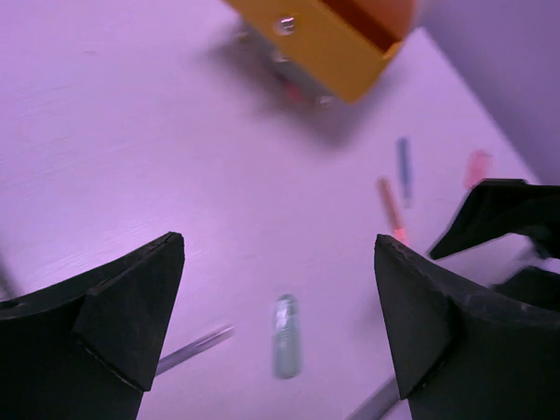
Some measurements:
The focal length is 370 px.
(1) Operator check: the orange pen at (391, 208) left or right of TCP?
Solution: right
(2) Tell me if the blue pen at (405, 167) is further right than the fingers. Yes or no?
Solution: Yes
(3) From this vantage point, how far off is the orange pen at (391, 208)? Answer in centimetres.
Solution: 51.9
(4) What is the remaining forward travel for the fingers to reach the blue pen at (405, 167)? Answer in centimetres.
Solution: 31.1
